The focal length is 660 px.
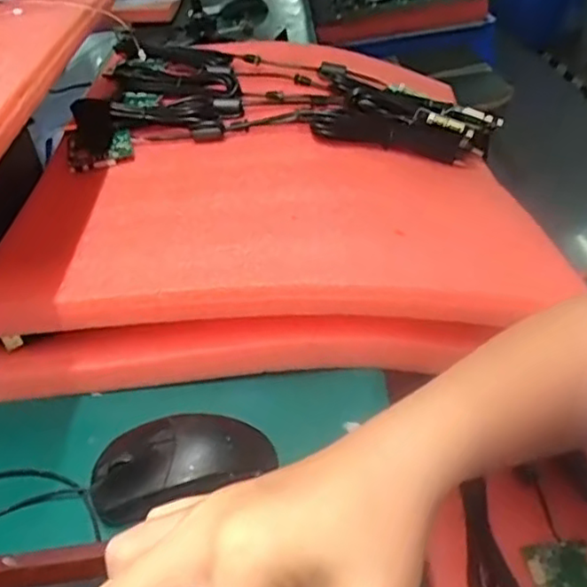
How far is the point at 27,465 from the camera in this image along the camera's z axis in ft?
1.440

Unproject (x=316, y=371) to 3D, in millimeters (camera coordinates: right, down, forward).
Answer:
(17, 55, 471)

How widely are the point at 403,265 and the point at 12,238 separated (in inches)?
11.73

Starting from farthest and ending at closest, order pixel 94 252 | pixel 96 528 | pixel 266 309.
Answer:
pixel 94 252 → pixel 266 309 → pixel 96 528

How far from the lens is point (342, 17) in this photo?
1.699 metres

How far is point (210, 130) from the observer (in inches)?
24.02

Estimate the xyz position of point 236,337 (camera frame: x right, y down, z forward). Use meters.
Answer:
(-0.040, 0.030, 0.457)

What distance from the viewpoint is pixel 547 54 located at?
227.5 centimetres

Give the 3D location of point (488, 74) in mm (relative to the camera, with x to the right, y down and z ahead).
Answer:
(421, -473, 1414)

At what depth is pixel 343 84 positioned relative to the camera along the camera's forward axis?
0.679 meters

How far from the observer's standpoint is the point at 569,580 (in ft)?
1.882

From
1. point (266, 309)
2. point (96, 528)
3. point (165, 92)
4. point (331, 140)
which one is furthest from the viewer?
point (165, 92)

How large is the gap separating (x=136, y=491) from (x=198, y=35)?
693 mm

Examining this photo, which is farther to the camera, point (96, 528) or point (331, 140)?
point (331, 140)

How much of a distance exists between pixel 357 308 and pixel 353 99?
283 millimetres

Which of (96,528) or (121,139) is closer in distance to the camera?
(96,528)

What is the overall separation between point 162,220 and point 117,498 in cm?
21.6

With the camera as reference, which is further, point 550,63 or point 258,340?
point 550,63

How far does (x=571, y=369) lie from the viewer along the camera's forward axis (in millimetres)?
313

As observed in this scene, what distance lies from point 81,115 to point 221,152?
0.460 ft

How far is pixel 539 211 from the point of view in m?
2.324

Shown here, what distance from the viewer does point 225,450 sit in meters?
0.397

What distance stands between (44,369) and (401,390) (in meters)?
0.260
